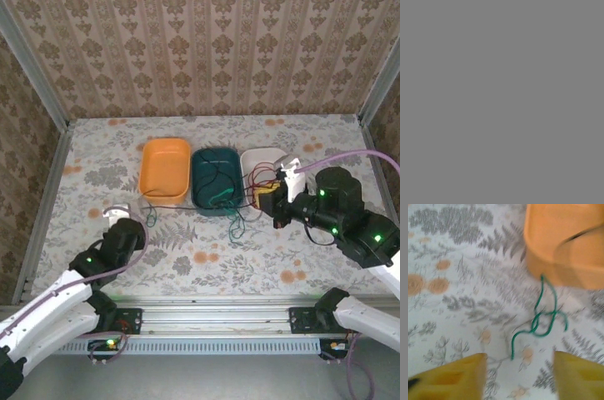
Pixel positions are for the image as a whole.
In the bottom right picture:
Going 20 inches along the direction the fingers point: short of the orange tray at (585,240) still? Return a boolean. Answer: False
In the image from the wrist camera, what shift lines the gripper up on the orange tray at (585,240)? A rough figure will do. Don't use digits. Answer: Five inches right / two inches up.
